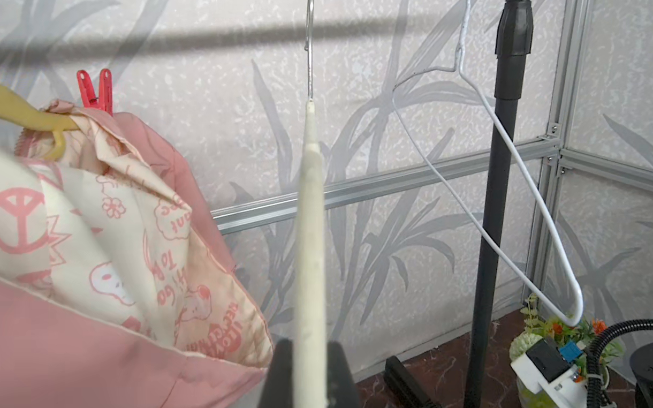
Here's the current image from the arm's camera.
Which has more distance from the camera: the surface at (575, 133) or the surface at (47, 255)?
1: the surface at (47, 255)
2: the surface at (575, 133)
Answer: 2
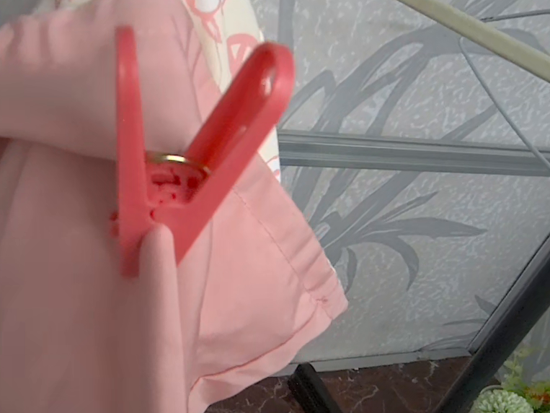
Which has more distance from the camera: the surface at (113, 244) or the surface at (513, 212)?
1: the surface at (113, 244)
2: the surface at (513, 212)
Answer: 2
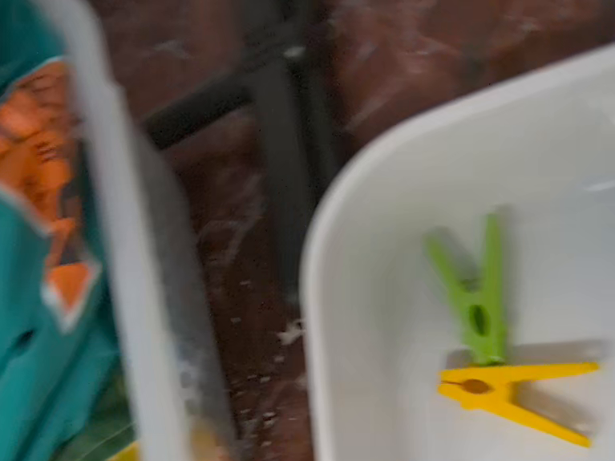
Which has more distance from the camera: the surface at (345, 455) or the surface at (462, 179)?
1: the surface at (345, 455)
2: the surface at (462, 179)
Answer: 2
